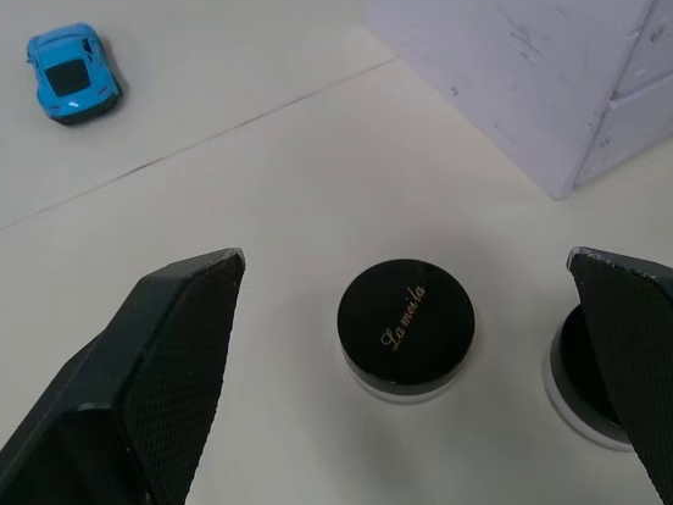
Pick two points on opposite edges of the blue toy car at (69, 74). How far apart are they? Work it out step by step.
Real size ≈ 4.1 cm
Endpoints: (38, 85), (106, 62)
Apparent size = √((106 - 38)² + (85 - 62)²) = 72 px
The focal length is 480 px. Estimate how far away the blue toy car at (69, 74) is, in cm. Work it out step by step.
Distance = focal length × real size / apparent size = 480 × 4.1 / 72 = 27.3 cm
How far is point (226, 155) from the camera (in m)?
0.267
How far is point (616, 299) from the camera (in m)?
0.084
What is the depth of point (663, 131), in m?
0.249
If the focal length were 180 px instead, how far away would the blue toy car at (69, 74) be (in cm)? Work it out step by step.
Distance = focal length × real size / apparent size = 180 × 4.1 / 72 = 10.2 cm
